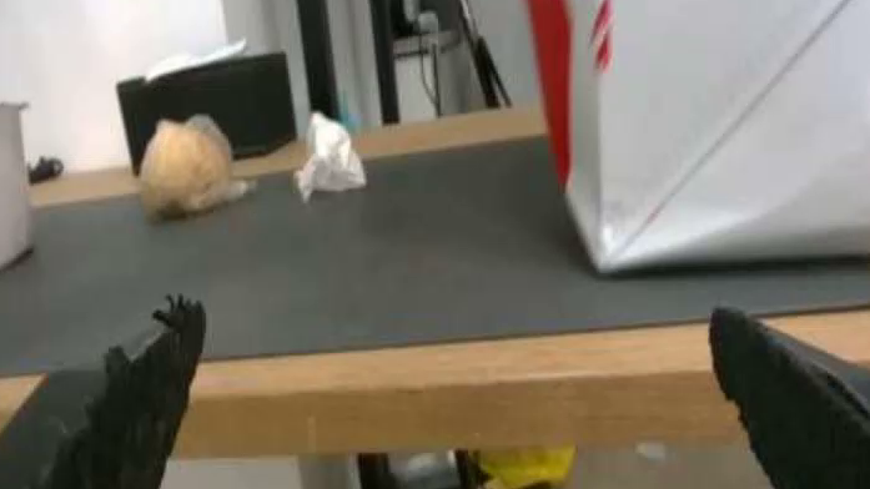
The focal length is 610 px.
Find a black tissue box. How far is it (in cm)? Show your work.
Location: (244, 94)
Opposite edges: (123, 125), (291, 100)
Span in the image = √((291 - 123)² + (125 - 100)²) = 170 px
Actual span ≈ 22.7 cm
Depth = focal length · actual span / span in the image = 610 · 22.7 / 170 = 81.5 cm
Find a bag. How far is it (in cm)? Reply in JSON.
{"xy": [772, 50], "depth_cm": 23.6}
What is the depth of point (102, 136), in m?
0.99
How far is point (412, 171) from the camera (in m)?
0.55
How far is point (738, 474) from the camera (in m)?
1.45
